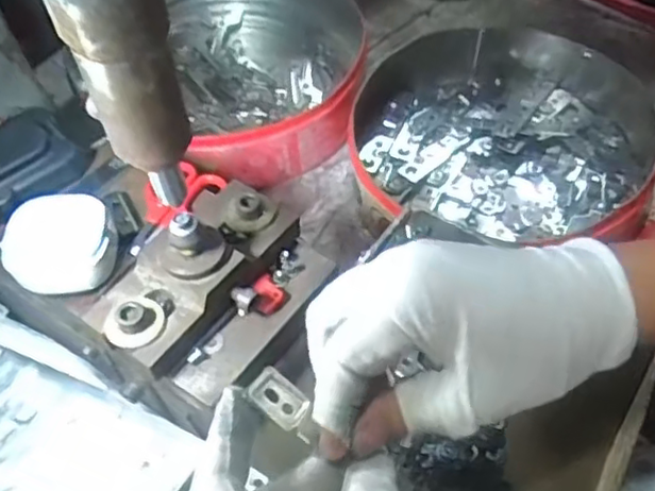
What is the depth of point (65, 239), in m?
0.374
